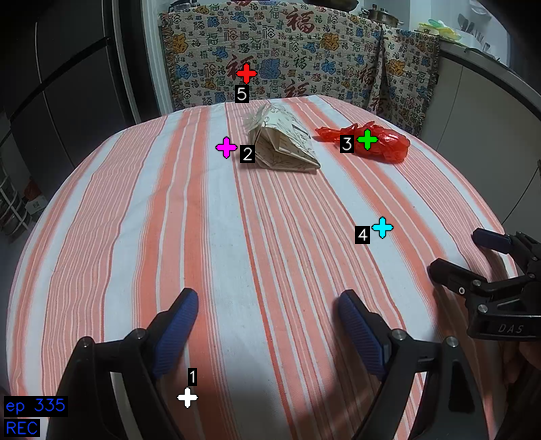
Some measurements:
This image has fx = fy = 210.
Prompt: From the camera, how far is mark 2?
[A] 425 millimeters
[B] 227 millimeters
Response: [B] 227 millimeters

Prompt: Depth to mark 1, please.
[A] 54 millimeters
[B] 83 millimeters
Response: [B] 83 millimeters

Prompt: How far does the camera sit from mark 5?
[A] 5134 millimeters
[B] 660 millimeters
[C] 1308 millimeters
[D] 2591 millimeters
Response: [B] 660 millimeters

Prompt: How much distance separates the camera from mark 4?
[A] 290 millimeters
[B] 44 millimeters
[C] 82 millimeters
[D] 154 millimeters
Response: [D] 154 millimeters

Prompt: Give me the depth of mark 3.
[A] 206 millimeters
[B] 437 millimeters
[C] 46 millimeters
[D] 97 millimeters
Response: [A] 206 millimeters

